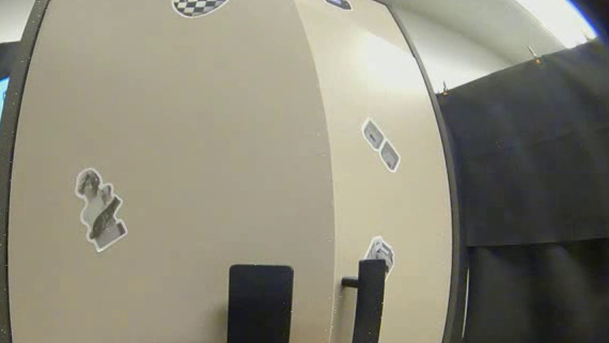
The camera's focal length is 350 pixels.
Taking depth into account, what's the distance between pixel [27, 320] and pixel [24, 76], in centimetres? Roughly 25.1 centimetres in a straight line.
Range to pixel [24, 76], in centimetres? 23.4 centimetres or so.
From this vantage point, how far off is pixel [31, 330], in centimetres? Around 16.7 centimetres.
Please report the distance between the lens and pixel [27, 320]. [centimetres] Pixel [27, 320] sits about 17.0 centimetres away.
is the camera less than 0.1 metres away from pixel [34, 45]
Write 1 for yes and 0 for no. 0
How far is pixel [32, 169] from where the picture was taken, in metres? Roughly 0.203 metres from the viewpoint.
